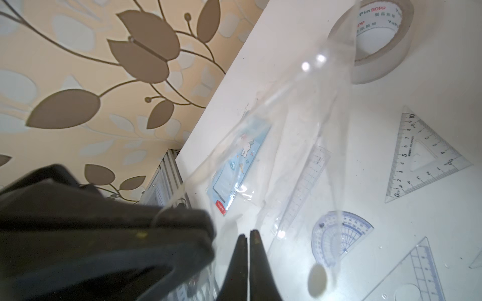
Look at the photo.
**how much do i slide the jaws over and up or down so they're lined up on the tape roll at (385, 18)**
19.3 cm to the right, 13.4 cm up.

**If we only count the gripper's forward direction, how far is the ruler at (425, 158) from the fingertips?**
10.6 cm.

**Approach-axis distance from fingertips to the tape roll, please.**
22.3 cm.

